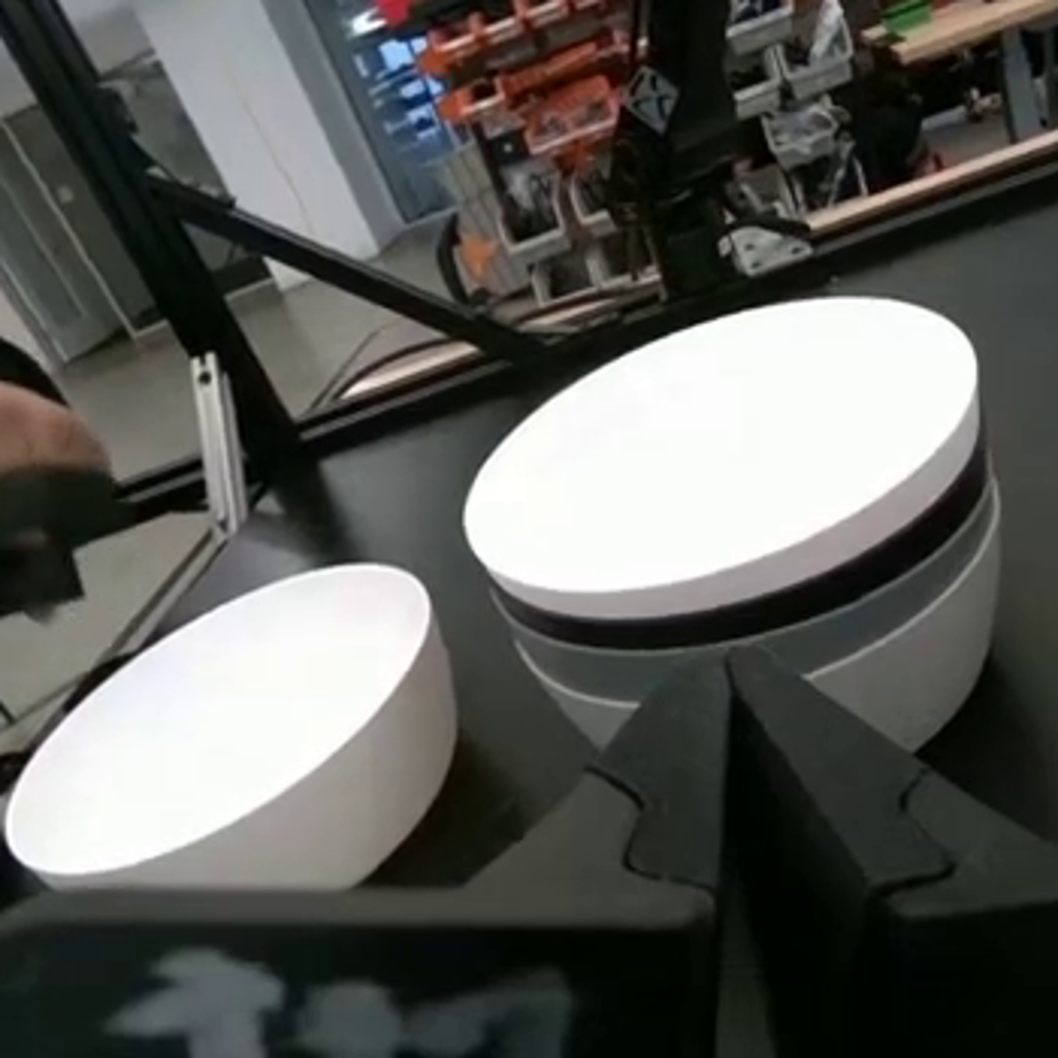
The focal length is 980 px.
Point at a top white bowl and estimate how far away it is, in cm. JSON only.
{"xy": [745, 451], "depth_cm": 26.9}
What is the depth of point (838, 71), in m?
2.19
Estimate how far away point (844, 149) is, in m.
2.37
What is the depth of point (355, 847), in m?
0.31
